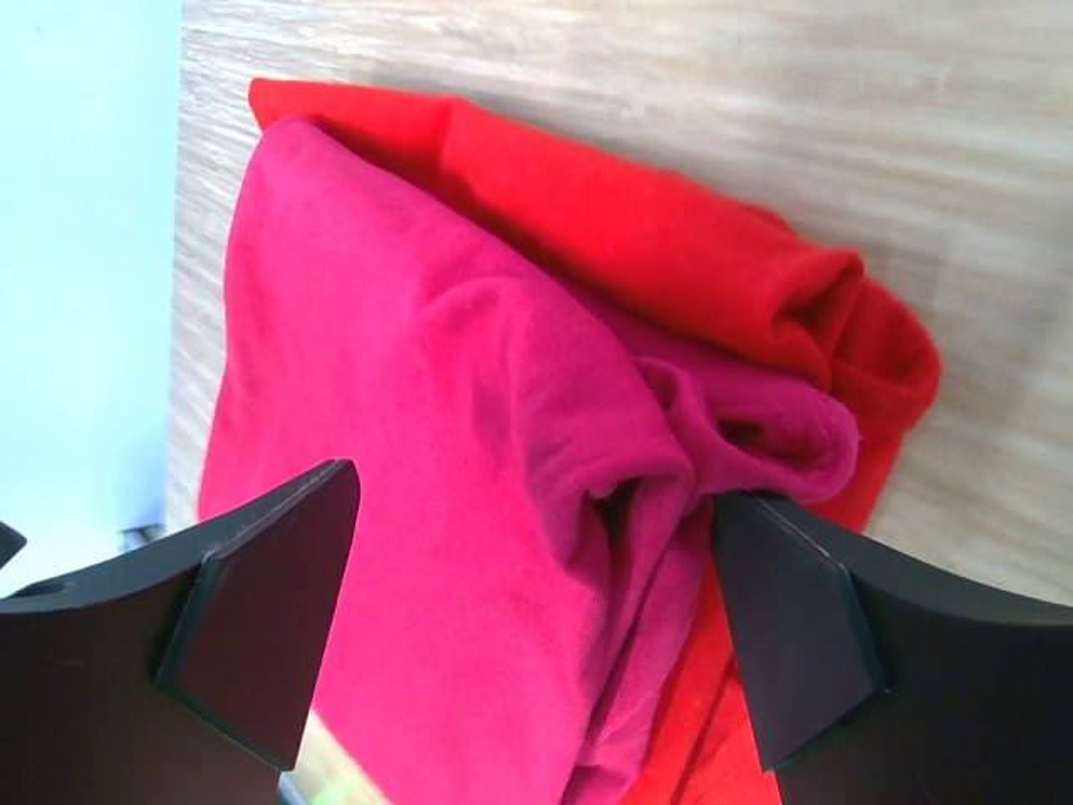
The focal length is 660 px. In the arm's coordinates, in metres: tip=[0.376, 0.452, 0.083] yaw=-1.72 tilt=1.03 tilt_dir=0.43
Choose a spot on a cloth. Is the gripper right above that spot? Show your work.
Cloth: at (706, 264)
Where the gripper would land: (668, 453)
Error right in the picture ≈ 0.032 m
Error up in the picture ≈ 0.048 m
Picture right, in the arm's axes = (cos(yaw), sin(yaw)) = (cos(-1.72), sin(-1.72)) = (-0.149, -0.989)
Picture up, in the arm's axes = (-sin(yaw), cos(yaw)) = (0.989, -0.149)
Move = error right · picture right + error up · picture up = 0.032 · (-0.149, -0.989) + 0.048 · (0.989, -0.149) = (0.043, -0.039) m
Target = tip + move = (0.376, 0.452) + (0.043, -0.039) = (0.419, 0.413) m
Distance to move = √(0.043² + (-0.039)²) = 0.058 m
Lined up (within 0.02 m)? 0.058 ≥ 0.02, so no
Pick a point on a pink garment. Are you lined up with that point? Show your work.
Pink garment: at (542, 443)
Where the gripper would land: (668, 453)
Error right in the picture ≈ 0.012 m, after correcting for the viewing angle (in raw pixels, the point is left of the landing spot)
Error up in the picture ≈ 0.011 m
Picture right, in the arm's axes = (cos(yaw), sin(yaw)) = (cos(-1.72), sin(-1.72)) = (-0.149, -0.989)
Picture up, in the arm's axes = (-sin(yaw), cos(yaw)) = (0.989, -0.149)
Move = error right · picture right + error up · picture up = 0.012 · (-0.149, -0.989) + 0.011 · (0.989, -0.149) = (0.009, -0.014) m
Target = tip + move = (0.376, 0.452) + (0.009, -0.014) = (0.385, 0.438) m
Distance to move = √(0.009² + (-0.014)²) = 0.017 m
Lined up (within 0.02 m)? 0.017 < 0.02, so yes
